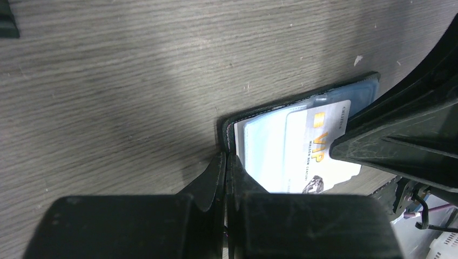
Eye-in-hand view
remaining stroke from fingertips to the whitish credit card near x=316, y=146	2.3 centimetres.
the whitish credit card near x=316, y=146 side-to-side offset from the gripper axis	Right 7.0 centimetres.
